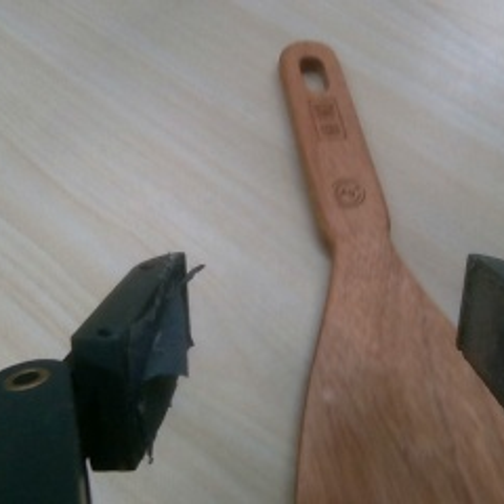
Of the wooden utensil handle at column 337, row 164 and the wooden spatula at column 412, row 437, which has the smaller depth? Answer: the wooden spatula
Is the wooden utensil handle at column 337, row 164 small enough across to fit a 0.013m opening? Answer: nope
